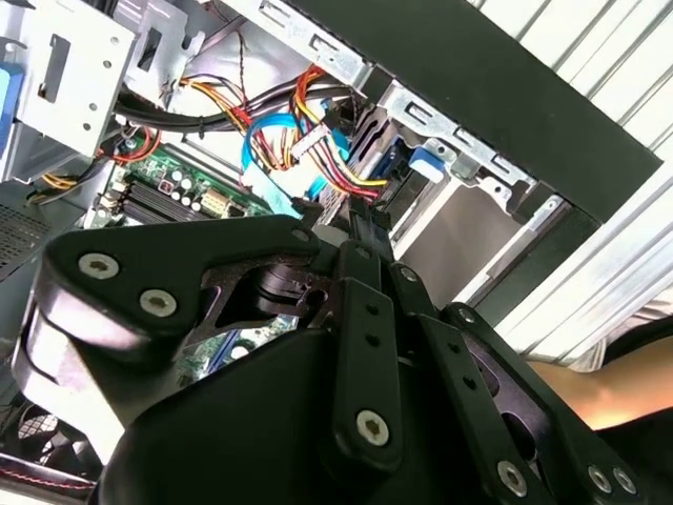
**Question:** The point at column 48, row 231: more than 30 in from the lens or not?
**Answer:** No

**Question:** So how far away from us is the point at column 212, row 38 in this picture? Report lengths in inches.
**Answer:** 11.8 in

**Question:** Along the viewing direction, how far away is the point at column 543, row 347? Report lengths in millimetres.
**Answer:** 471 mm

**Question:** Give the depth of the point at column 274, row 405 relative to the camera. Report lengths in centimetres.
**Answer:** 6.8 cm

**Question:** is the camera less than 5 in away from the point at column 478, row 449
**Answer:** Yes

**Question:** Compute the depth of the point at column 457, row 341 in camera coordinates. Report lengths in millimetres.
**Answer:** 98 mm

